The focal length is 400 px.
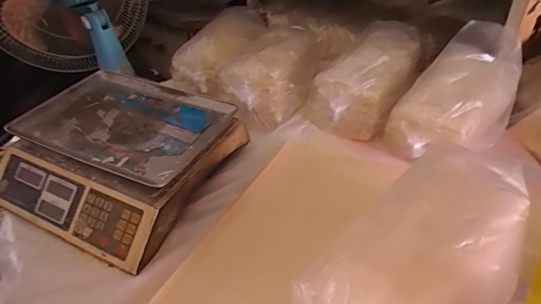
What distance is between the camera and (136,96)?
739mm

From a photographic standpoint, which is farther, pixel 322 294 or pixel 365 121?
pixel 365 121

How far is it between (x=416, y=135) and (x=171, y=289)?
1.441 ft

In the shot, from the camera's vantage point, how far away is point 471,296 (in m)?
0.356

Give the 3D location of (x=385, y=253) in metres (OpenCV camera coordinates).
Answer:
(0.106, 0.094, 0.367)

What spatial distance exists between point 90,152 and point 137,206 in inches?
5.37

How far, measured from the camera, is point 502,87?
2.278 feet

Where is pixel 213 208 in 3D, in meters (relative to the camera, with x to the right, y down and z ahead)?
(-0.094, 0.094, 0.651)

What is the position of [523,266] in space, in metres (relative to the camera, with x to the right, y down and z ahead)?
(0.323, 0.147, 0.504)

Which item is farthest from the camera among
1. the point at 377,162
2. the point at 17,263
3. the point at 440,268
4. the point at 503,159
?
the point at 377,162

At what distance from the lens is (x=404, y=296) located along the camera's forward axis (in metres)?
0.333

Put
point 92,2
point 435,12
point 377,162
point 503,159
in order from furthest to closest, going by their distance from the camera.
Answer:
point 435,12
point 92,2
point 377,162
point 503,159

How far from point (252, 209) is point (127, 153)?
21.3cm

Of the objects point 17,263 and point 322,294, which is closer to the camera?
point 322,294

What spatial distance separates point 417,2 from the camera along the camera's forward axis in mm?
1120

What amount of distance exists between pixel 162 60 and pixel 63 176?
2.175ft

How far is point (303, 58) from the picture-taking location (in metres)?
0.823

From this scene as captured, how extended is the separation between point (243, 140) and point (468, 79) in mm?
405

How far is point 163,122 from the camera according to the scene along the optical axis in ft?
2.232

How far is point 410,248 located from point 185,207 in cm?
38.6

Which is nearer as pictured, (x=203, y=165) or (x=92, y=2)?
(x=203, y=165)

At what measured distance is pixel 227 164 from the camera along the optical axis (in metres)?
0.724

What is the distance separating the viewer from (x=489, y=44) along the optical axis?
722 millimetres
